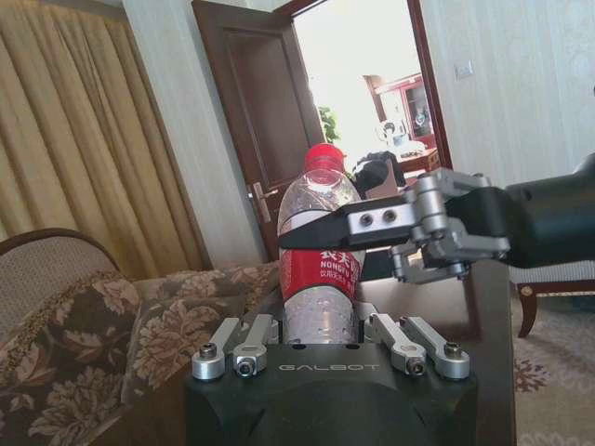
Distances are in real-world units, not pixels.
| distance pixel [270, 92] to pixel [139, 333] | 1.66 meters |
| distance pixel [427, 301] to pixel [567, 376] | 1.26 meters |
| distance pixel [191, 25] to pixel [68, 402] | 1.88 meters |
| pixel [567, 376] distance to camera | 1.40 meters |
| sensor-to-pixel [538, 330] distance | 1.72 meters |
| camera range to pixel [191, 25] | 2.00 meters |
